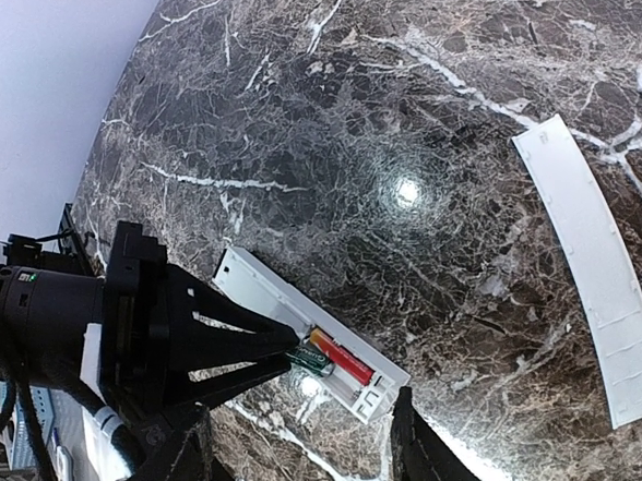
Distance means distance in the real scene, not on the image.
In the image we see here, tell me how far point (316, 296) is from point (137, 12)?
0.662m

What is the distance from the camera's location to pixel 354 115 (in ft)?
0.777

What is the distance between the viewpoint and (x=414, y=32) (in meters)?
0.217

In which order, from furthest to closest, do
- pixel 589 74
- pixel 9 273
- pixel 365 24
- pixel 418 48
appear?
pixel 365 24 > pixel 418 48 > pixel 589 74 > pixel 9 273

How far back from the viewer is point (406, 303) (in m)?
0.196

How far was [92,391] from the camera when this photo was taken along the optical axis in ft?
0.317

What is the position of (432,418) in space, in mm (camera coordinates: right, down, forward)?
(59, 92, 175)

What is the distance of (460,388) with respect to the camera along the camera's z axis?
17.0cm

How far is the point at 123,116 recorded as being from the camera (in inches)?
19.67

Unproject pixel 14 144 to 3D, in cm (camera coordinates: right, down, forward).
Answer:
(-55.8, -17.5, 50.7)

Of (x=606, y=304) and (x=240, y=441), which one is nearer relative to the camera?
(x=606, y=304)

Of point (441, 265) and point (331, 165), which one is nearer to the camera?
point (441, 265)

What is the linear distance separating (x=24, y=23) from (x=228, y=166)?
54.6cm

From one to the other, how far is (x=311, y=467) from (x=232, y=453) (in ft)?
0.256

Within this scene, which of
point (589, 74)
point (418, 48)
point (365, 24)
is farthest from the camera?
point (365, 24)

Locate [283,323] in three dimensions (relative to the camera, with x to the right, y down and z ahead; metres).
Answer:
(-0.022, 0.048, 0.214)

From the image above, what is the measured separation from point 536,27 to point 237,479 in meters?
0.370

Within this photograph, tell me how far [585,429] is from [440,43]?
22.8cm

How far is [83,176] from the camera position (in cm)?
58.2

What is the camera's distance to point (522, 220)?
0.165 m

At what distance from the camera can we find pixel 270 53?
30.3 cm

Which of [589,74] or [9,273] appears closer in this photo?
[9,273]

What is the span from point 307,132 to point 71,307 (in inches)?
7.55
